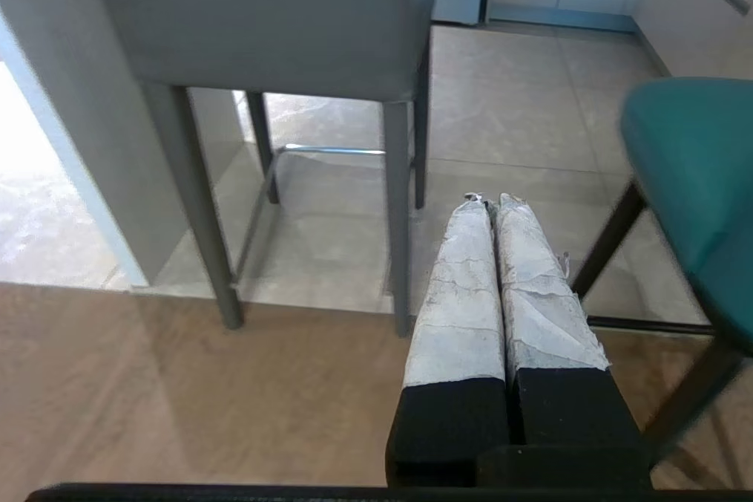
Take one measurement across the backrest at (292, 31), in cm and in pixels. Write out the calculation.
Actual size ≈ 37.3 cm
Edge pixels: (117, 31), (412, 31)
Size in pixels = 412 - 117 = 295 px
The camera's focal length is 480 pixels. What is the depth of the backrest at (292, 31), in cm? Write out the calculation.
Distance = focal length × actual size / size in pixels = 480 × 37.3 / 295 = 60.7 cm
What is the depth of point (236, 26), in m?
0.599
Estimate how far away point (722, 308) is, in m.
0.405
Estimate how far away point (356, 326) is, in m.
1.044
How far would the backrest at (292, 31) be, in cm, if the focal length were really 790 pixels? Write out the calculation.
Distance = focal length × actual size / size in pixels = 790 × 37.3 / 295 = 99.9 cm
